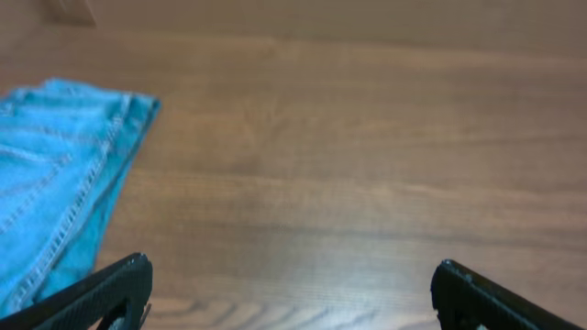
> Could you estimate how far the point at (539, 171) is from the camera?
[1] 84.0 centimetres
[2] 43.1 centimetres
[2]
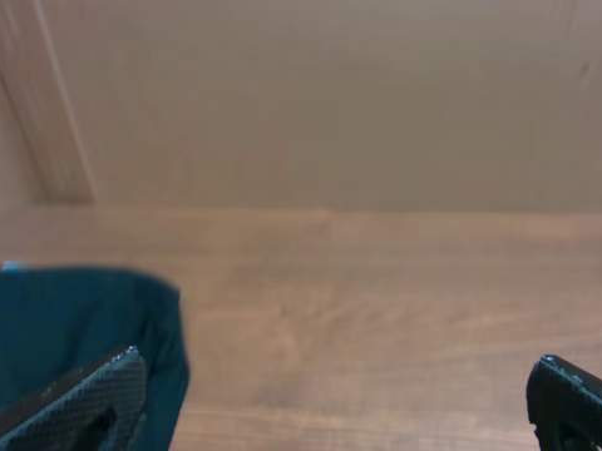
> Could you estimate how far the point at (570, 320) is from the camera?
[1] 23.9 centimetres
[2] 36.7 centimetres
[2]
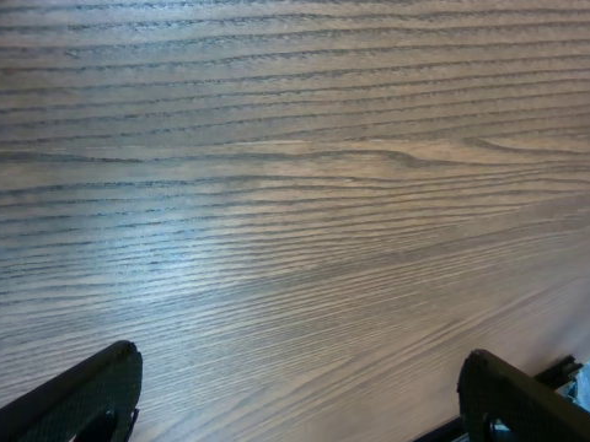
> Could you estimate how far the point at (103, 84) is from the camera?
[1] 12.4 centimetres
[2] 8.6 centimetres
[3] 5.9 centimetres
[1]
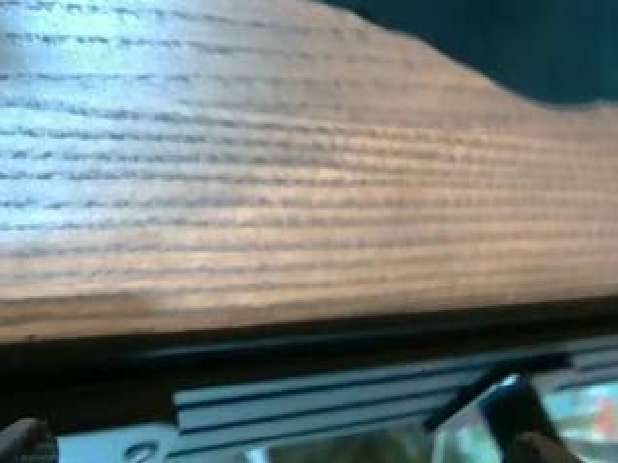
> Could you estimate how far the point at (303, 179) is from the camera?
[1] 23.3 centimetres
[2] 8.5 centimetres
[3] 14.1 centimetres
[3]
